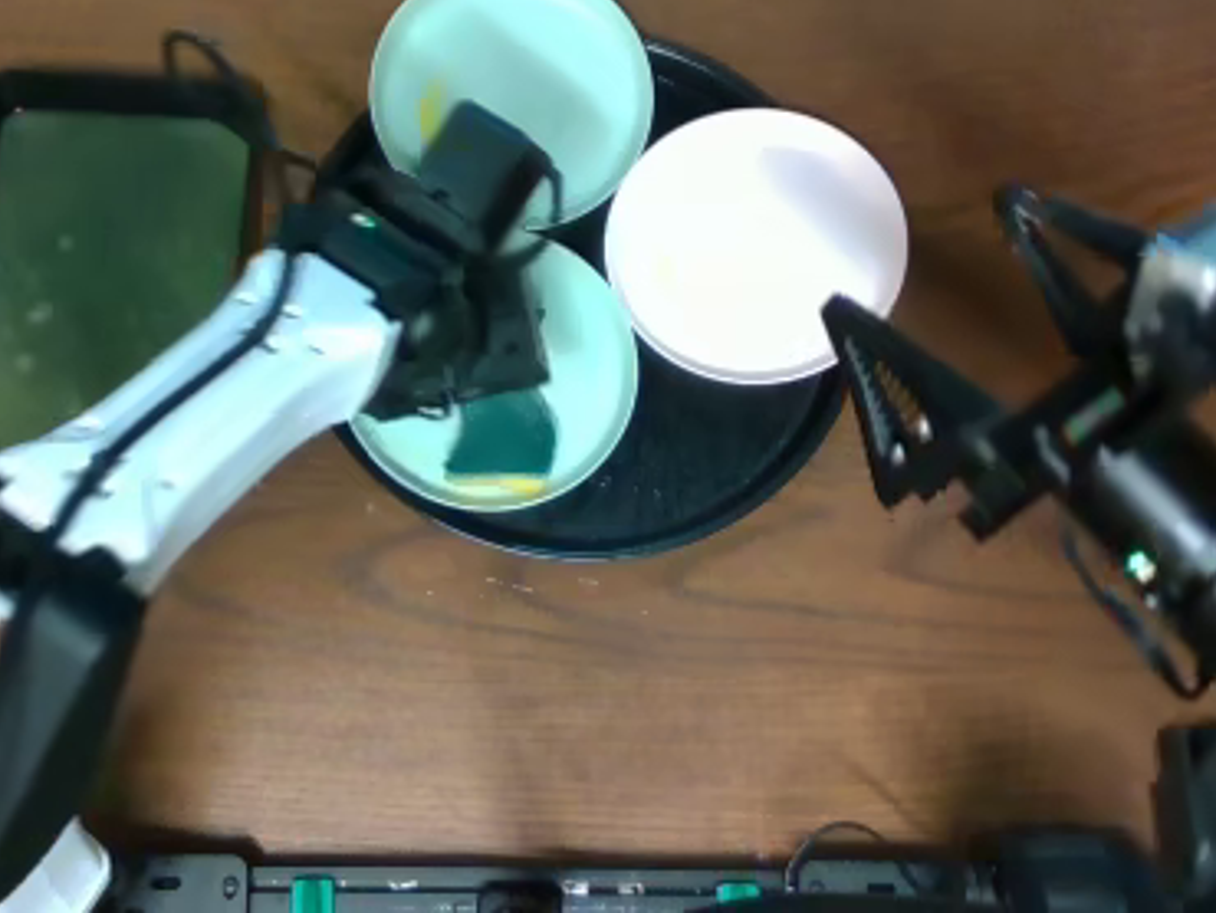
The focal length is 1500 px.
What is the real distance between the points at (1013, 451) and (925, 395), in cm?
3.6
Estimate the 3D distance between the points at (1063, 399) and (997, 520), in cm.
5.4
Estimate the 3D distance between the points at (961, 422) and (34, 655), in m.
0.31
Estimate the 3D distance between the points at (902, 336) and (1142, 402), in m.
0.08
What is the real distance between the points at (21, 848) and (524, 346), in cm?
38.0
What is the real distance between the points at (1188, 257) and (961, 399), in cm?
12.4
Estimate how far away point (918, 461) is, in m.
0.54
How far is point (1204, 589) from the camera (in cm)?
50.9
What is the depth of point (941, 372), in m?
0.52
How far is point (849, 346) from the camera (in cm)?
55.8
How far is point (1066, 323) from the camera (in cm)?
60.5
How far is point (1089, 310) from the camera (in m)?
0.60
